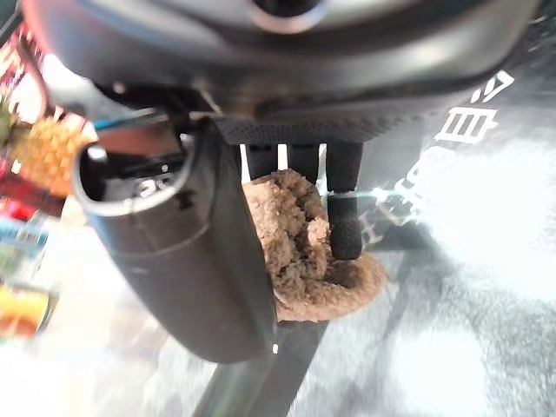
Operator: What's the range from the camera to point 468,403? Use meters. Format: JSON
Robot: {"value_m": 0.105}
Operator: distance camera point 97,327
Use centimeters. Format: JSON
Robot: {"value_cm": 32.3}
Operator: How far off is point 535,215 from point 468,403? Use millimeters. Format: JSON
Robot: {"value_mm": 85}
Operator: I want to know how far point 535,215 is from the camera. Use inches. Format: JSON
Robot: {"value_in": 4.6}
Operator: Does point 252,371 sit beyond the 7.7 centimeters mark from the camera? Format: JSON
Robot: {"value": true}
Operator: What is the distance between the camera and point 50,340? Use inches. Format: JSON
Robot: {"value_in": 14.8}
